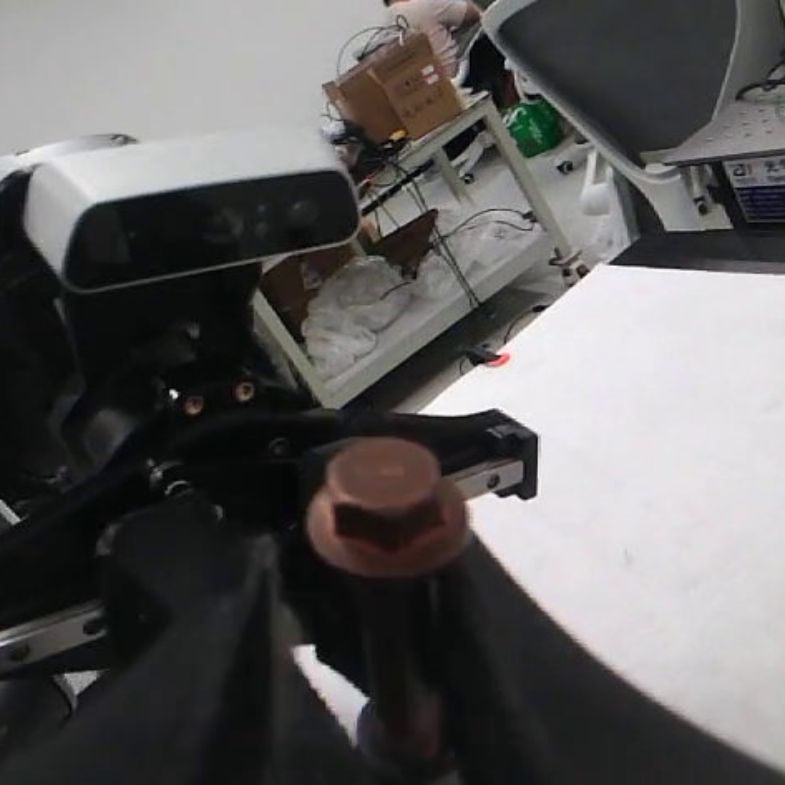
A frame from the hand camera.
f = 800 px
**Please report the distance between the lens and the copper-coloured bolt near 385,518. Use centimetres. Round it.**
9

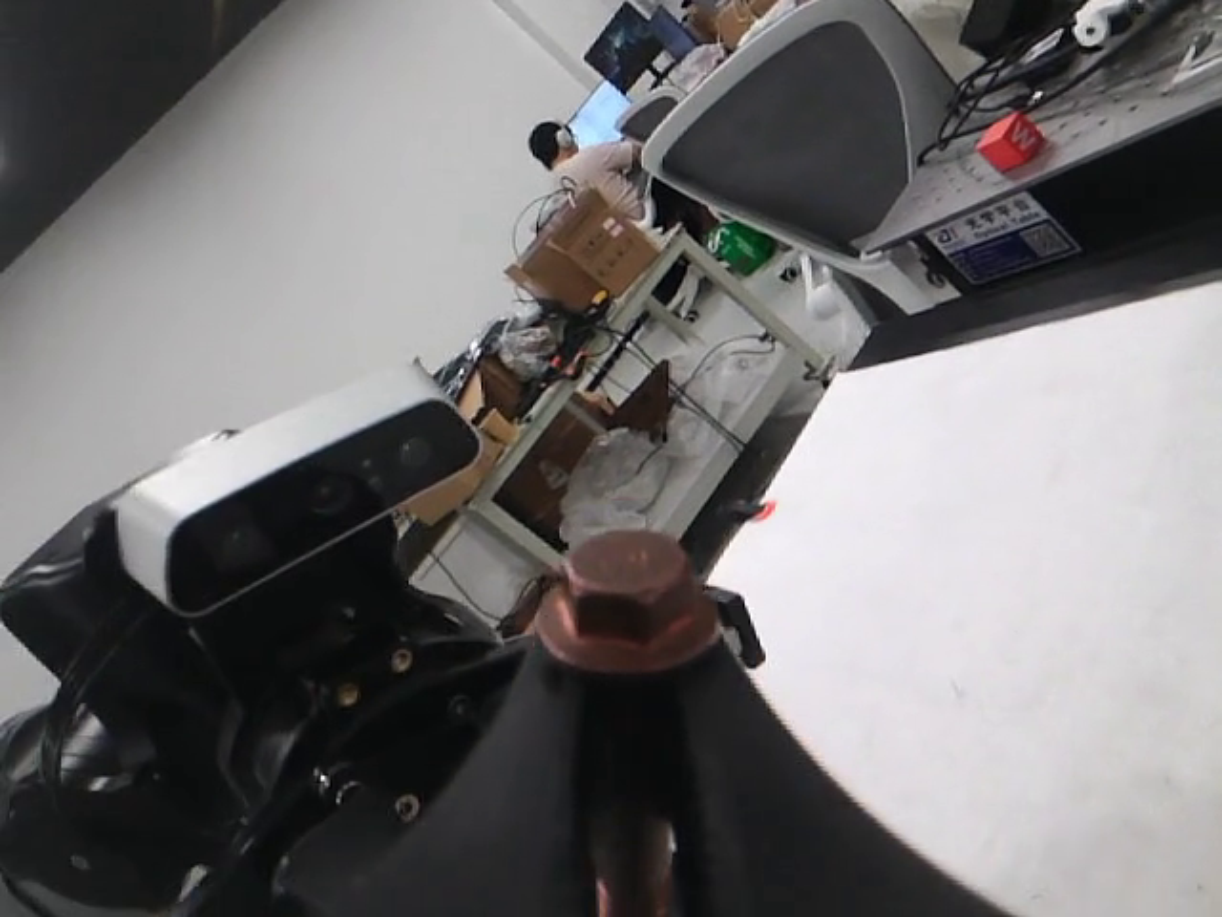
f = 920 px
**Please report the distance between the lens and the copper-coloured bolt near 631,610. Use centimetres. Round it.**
10

